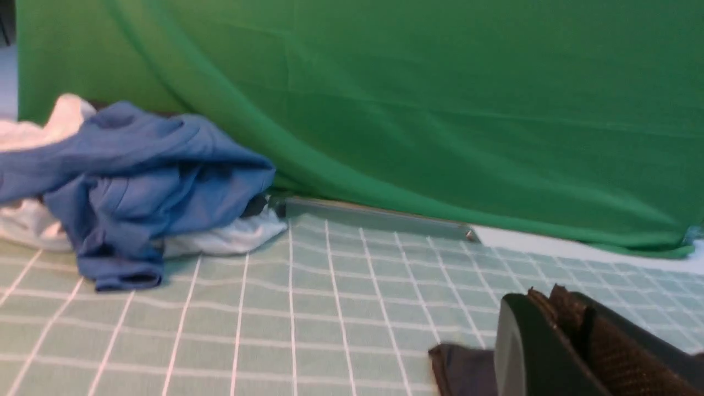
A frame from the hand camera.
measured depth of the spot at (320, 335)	18.2 inches
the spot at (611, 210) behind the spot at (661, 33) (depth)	5.3 inches
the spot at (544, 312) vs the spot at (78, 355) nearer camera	the spot at (544, 312)
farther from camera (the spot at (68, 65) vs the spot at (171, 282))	the spot at (68, 65)
